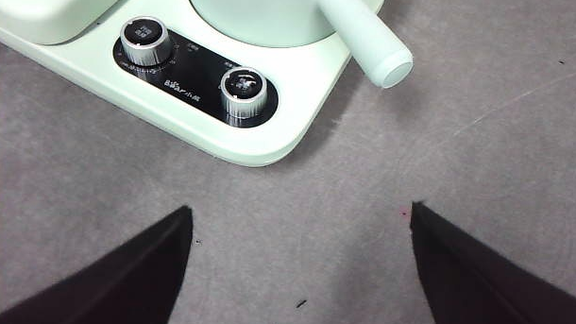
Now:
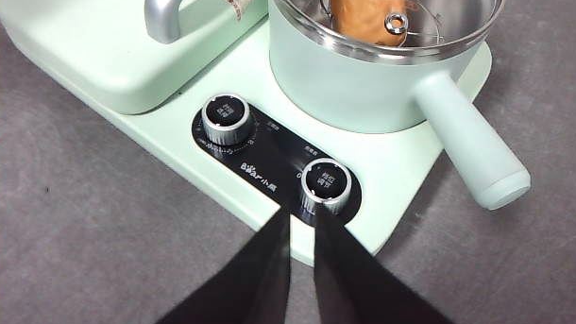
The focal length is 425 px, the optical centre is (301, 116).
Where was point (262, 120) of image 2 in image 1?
[181, 42]
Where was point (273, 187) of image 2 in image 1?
[197, 98]
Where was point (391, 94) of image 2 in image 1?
[295, 3]
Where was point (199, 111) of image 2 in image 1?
[119, 37]
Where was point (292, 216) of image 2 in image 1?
[218, 122]
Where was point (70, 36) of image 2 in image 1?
out of view
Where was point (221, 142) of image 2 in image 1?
[143, 62]
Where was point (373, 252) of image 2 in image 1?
[290, 145]
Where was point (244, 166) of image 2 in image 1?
[167, 83]
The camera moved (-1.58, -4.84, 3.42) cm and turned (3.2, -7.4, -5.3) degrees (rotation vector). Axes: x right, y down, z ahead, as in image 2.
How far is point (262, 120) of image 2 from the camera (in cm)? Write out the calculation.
In image 1: (181, 42)
Lens distortion: small
Without the rotation = (181, 42) rotated by (-3.2, 7.4, 5.3) degrees = (245, 60)
Shift in y = 60 - 120 = -60 px
Pixels from centre = 60 - 116 = -56 px
Depth = (focal length * move down - pixels from centre * move ahead) / shift = (425 * (-4.84) - (-56) * 3.42) / (-60) = (-2057 - (-191.52)) / (-60) = -1865.48 / (-60) = 31.1 cm
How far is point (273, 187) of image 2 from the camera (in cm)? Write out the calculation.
In image 1: (197, 98)
Lens distortion: small
Without the rotation = (197, 98) rotated by (-3.2, 7.4, 5.3) degrees = (255, 115)
Shift in y = 115 - 187 = -72 px
Pixels from centre = 115 - 116 = -1 px
Depth = (focal length * move down - pixels from centre * move ahead) / shift = (425 * (-4.84) - (-1) * 3.42) / (-72) = (-2057 - (-3.42)) / (-72) = -2053.58 / (-72) = 28.5 cm
